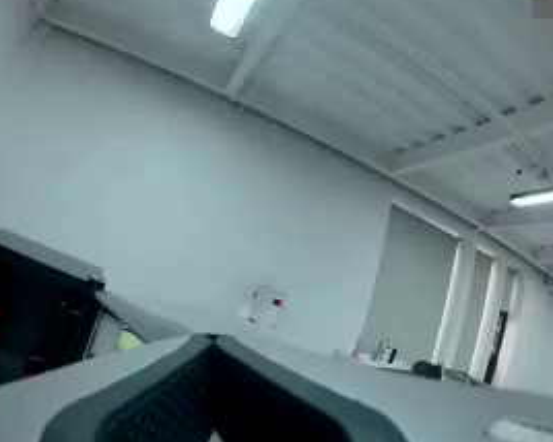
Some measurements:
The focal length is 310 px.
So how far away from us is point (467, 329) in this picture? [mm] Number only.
4031
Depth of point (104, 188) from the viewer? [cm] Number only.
227.5
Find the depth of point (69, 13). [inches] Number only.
79.2
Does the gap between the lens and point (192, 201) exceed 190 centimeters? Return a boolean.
true
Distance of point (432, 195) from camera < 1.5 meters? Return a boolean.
false
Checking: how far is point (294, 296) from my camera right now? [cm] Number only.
290.8
